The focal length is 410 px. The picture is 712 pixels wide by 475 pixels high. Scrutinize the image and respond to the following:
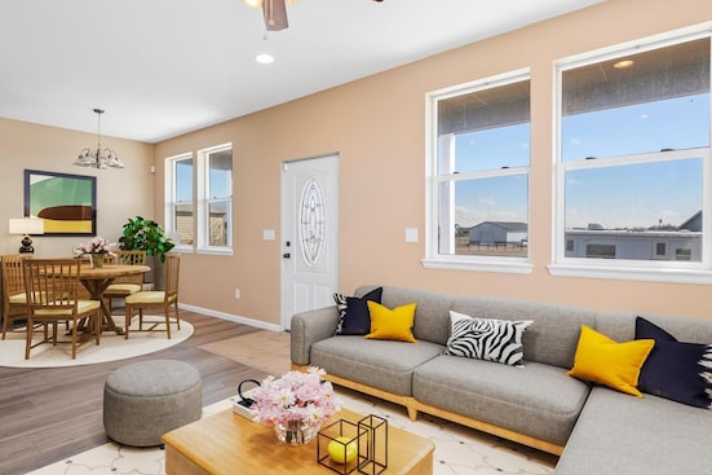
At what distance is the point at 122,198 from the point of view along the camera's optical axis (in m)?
6.66

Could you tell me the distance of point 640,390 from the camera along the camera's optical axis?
2216 mm

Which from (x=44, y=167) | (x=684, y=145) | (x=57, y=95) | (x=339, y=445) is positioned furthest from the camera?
(x=44, y=167)

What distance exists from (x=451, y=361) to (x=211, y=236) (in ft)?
15.2

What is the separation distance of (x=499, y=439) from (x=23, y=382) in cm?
367

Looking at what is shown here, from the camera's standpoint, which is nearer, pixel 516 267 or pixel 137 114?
pixel 516 267

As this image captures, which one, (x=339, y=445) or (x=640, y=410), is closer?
(x=339, y=445)

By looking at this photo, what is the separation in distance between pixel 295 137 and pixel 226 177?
5.66 ft

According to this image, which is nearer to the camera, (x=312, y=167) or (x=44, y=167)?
(x=312, y=167)

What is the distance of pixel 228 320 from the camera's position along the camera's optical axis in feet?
18.4

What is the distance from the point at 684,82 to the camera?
272 centimetres

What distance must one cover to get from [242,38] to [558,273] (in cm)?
310

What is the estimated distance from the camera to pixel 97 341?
428 centimetres

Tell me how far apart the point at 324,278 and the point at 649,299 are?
9.61 ft

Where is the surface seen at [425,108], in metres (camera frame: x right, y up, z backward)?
(0.63, 1.17, -3.69)

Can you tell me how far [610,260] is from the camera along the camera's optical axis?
2.94 m

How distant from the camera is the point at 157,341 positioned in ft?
14.7

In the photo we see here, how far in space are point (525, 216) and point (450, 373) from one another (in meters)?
1.49

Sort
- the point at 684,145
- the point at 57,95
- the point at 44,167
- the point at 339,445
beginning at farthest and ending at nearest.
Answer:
the point at 44,167 → the point at 57,95 → the point at 684,145 → the point at 339,445

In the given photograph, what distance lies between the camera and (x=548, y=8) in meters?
2.91

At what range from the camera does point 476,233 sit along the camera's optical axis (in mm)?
3581

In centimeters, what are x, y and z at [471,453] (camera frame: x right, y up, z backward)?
(65, -123, -234)

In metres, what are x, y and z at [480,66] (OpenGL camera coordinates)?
(1.03, 1.42, -3.40)
